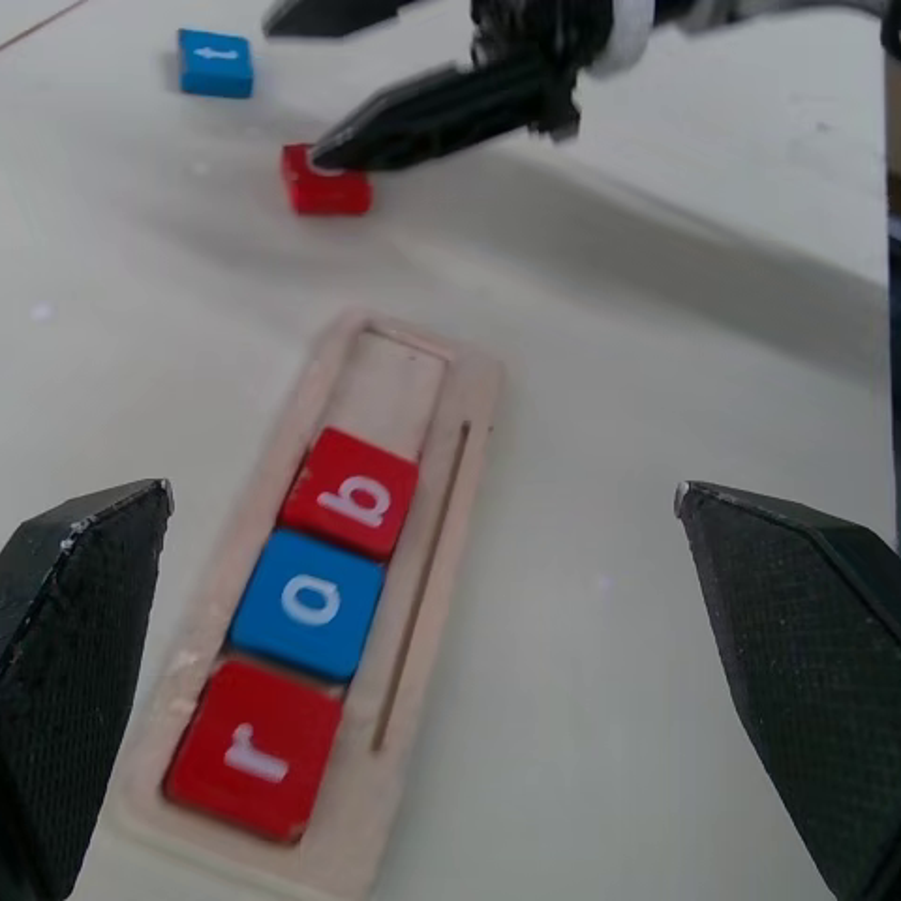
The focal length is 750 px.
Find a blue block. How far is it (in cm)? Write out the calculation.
Position in the image: (218, 62)
Opposite edges: (179, 60), (252, 68)
Apparent size = sqrt((252 - 179)^2 + (68 - 60)^2) = 73 px
Actual size ≈ 2.8 cm
Depth = focal length * actual size / apparent size = 750 * 2.8 / 73 = 28.8 cm
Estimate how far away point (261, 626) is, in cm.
17.4
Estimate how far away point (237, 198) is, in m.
0.26
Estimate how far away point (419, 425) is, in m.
0.22
